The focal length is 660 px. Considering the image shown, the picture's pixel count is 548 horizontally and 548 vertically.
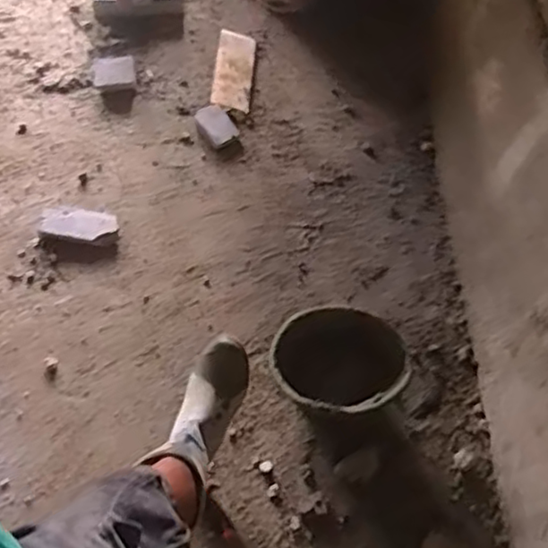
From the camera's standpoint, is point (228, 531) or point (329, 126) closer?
point (228, 531)

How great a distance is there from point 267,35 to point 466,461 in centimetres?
116.1

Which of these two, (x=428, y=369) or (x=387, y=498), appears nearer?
(x=387, y=498)

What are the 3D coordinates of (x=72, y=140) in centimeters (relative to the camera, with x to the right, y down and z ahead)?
(-49.1, -32.6, 158.0)

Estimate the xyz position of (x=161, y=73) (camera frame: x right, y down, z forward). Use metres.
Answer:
(-0.291, -0.517, 1.682)

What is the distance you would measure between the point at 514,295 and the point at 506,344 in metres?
0.097

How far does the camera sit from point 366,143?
165.7 cm

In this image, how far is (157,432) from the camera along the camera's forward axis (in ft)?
4.317

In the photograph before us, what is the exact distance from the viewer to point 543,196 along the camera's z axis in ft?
4.053

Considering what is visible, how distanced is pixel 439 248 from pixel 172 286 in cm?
62.5

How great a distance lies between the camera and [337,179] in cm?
161.9

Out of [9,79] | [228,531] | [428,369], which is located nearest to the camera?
[228,531]

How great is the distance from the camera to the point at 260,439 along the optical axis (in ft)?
4.404

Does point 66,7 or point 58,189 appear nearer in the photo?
point 58,189

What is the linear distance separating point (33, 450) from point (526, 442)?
3.072ft

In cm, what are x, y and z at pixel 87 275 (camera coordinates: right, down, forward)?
(-41.1, 0.2, 144.2)

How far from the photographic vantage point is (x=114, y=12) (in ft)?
5.537

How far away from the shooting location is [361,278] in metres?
1.514

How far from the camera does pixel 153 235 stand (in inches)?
59.42

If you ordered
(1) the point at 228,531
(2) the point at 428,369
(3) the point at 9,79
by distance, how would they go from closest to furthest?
(1) the point at 228,531
(2) the point at 428,369
(3) the point at 9,79

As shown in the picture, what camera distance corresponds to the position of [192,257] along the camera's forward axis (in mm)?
1497

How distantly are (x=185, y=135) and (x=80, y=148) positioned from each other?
0.256 m

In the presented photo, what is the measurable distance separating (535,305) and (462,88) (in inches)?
23.06
